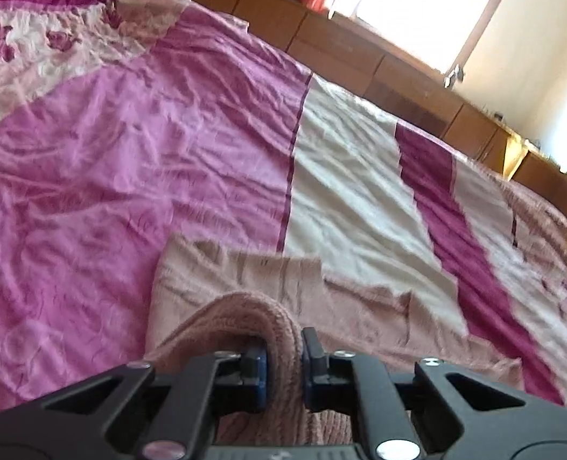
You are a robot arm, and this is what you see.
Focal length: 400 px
Could you estimate how far the bedspread seen at (60, 175) is from the camera? ~0.365m.
the depth at the dusty-pink knitted garment seen at (328, 306)? ~0.400m.
Okay, the surface at (515, 58) versus the surface at (562, 218): which one's closer to the camera? The surface at (562, 218).
